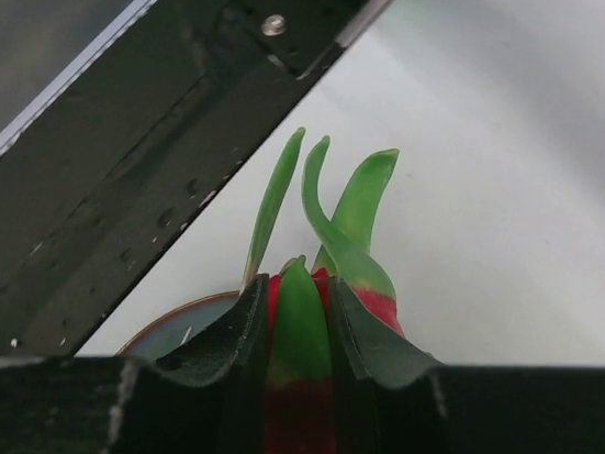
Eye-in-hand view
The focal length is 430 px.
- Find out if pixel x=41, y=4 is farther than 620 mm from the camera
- no
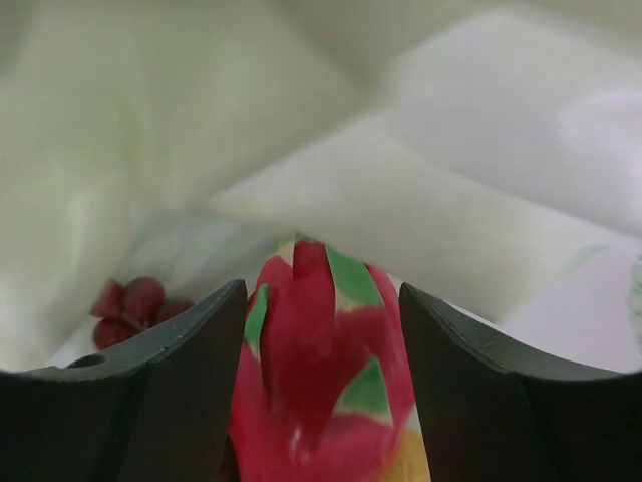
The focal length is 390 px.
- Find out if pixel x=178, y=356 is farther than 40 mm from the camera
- yes
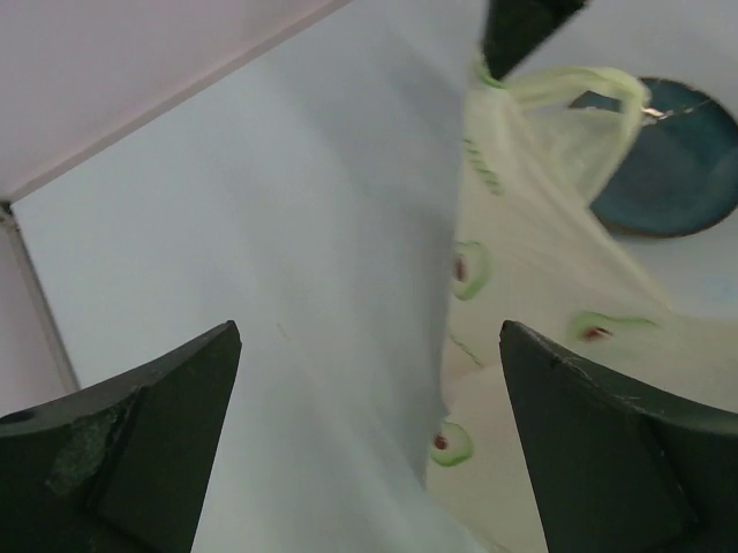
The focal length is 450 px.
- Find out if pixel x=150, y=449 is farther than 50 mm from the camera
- yes
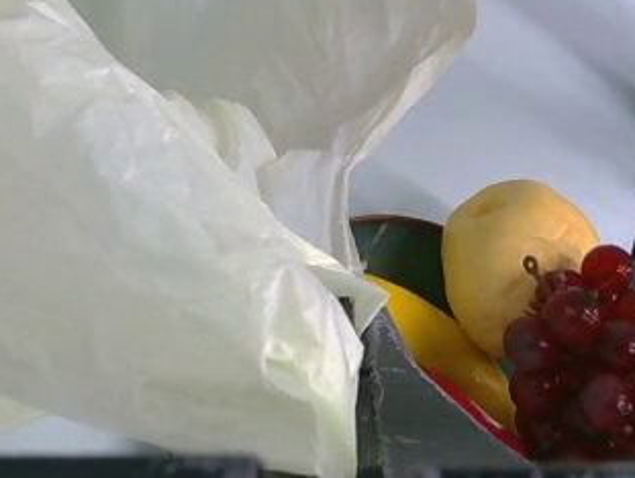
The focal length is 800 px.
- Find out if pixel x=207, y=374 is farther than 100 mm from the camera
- no
